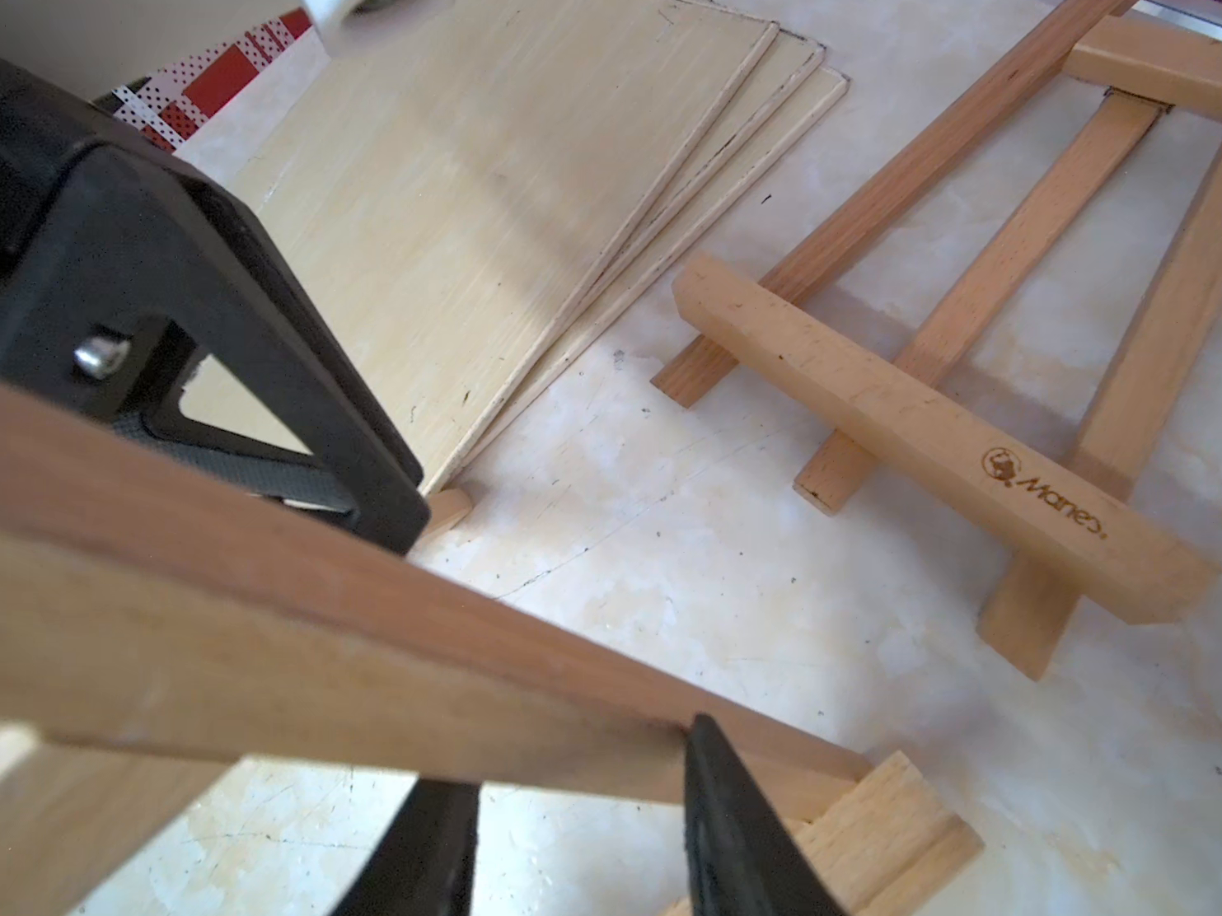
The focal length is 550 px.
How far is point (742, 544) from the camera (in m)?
0.244
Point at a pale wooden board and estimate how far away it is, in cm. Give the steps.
Pixel: (821, 90)
Endpoints: (512, 397), (837, 71)
Span in the image = sqrt((837 - 512)^2 + (397 - 71)^2) = 460 px
Physical span ≈ 24.5 cm
Depth = focal length * physical span / span in the image = 550 * 24.5 / 460 = 29.3 cm
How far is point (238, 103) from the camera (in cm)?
49.2
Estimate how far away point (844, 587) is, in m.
0.227
